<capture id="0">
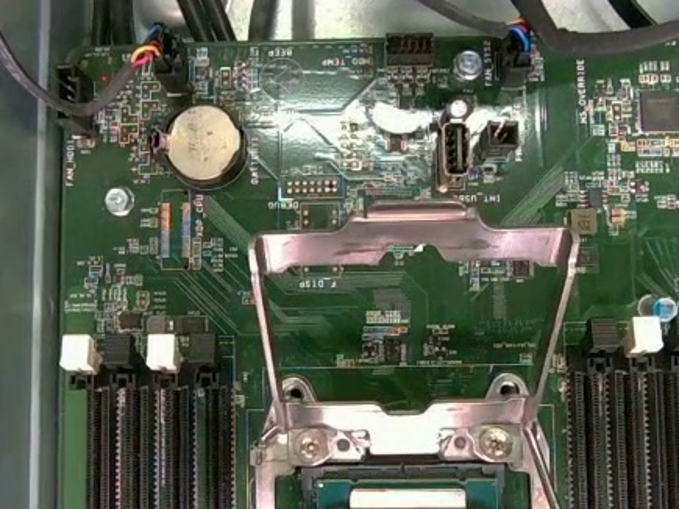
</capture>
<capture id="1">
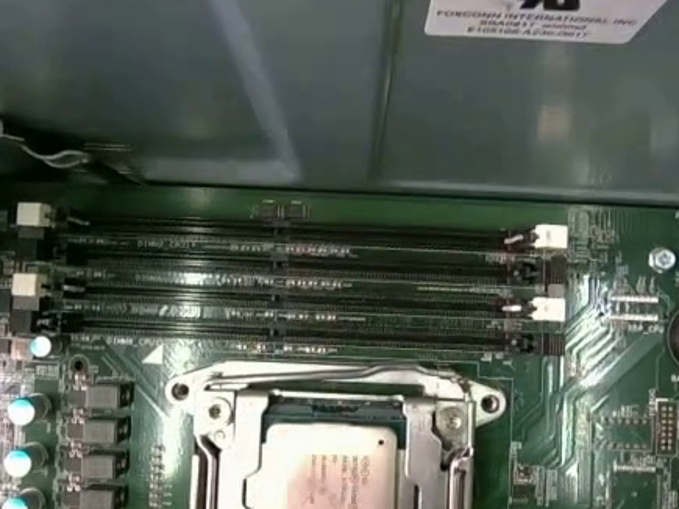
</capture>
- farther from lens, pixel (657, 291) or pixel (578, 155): pixel (657, 291)
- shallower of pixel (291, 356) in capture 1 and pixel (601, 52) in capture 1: pixel (601, 52) in capture 1
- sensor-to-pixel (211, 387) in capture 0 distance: 15.0 cm
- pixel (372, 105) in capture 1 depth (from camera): 12.3 cm
